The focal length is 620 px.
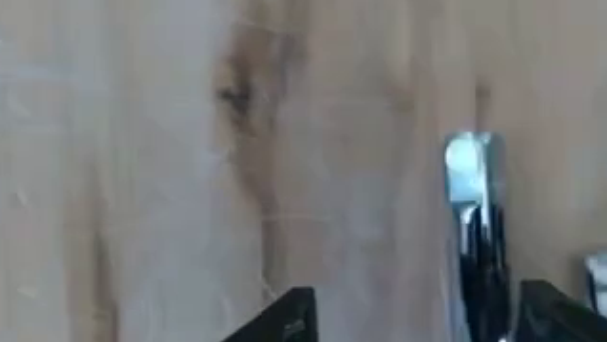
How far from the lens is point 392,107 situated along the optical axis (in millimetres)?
121

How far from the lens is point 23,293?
4.96 inches

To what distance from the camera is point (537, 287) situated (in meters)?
0.105

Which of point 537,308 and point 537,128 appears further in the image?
point 537,128

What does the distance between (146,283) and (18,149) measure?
0.036 metres

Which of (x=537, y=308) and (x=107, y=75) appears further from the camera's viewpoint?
(x=107, y=75)

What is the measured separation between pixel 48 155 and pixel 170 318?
0.130 ft

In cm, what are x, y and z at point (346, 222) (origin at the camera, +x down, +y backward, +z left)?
(1.0, -12.2, -0.9)

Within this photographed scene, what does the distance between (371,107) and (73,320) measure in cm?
7.3

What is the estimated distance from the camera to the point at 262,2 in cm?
12.2

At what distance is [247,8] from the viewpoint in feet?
0.401

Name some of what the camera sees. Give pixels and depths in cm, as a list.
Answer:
- slim silver bar (478, 310): 11.8 cm

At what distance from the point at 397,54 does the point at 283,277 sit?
4.9cm

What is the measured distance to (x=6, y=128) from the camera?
12.5cm

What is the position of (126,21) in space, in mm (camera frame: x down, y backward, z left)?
(-28, -123, 33)

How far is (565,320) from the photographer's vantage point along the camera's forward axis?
8.7 centimetres

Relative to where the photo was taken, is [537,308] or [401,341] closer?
[537,308]

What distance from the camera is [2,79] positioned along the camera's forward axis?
12.5 cm
